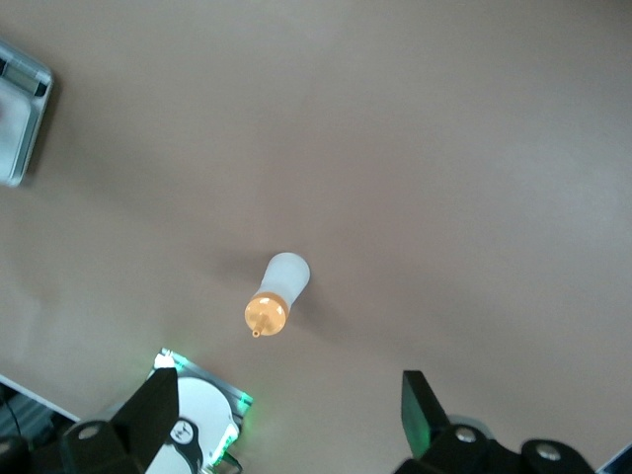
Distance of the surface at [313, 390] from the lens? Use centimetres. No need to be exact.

69 cm

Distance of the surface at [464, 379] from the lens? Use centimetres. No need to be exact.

65 cm

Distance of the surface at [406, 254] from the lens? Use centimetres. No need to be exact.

60 cm

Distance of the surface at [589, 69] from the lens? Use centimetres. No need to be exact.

50 cm

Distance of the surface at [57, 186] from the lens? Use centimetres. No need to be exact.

64 cm

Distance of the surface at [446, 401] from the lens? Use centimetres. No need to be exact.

66 cm

